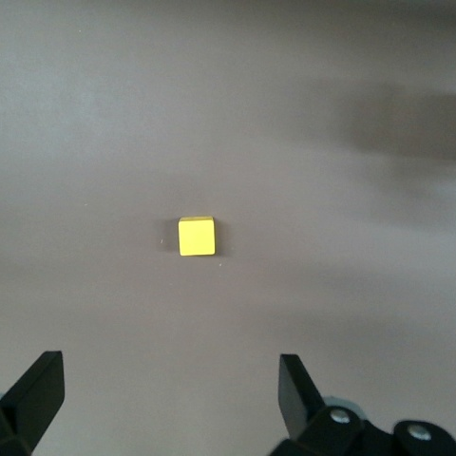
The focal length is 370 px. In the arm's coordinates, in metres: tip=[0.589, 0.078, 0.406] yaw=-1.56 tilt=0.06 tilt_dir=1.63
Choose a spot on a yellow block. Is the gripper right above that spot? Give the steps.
Yellow block: at (195, 230)
Spot straight below the gripper: (204, 241)
Gap right in the picture ≈ -0.013 m
Gap up in the picture ≈ 0.015 m
Picture right, in the arm's axes = (cos(yaw), sin(yaw)) = (cos(-1.56), sin(-1.56)) = (0.011, -1.000)
Picture up, in the arm's axes = (-sin(yaw), cos(yaw)) = (1.000, 0.011)
Move = gap right * picture right + gap up * picture up = -0.013 * (0.011, -1.000) + 0.015 * (1.000, 0.011) = (0.015, 0.013) m
Goal = tip + move = (0.589, 0.078) + (0.015, 0.013) = (0.604, 0.091) m
Length of the move = sqrt(0.015^2 + 0.013^2) = 0.01985 m
Lined up (within 0.02 m)? 0.01985 < 0.02, so yes
